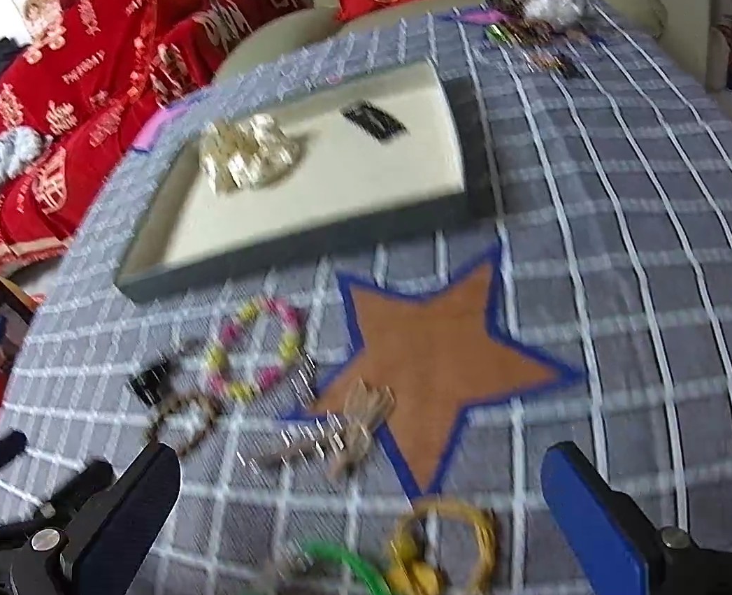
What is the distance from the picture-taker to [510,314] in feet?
0.74

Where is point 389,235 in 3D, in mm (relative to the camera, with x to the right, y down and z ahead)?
(15, -40, 276)

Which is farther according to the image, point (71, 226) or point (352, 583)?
point (71, 226)

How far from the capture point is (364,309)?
26.0 centimetres

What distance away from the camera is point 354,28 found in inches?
36.92

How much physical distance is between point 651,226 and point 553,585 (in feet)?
0.69

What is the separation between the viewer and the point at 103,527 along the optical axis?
0.07m

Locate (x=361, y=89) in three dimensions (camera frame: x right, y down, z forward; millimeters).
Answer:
(-4, -209, 396)

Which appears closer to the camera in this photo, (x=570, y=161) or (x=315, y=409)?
(x=315, y=409)

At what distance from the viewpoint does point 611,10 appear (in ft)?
1.36

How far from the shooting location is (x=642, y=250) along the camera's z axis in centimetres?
21.7

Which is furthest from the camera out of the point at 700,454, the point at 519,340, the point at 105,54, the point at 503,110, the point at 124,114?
the point at 105,54

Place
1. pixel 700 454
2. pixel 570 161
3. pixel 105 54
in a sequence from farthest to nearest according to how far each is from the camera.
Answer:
pixel 105 54
pixel 570 161
pixel 700 454

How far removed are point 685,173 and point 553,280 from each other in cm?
14.9

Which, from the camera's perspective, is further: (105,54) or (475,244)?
(105,54)

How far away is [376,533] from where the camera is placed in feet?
0.60

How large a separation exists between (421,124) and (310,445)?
28.0 centimetres

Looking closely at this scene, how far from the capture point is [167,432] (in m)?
0.26

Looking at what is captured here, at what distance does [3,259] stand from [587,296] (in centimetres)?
230.0

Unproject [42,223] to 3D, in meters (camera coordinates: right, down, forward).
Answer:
(-1.310, -0.327, 1.374)

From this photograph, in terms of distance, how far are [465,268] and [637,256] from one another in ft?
0.35

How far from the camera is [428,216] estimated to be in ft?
0.85

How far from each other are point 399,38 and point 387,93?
0.18 meters
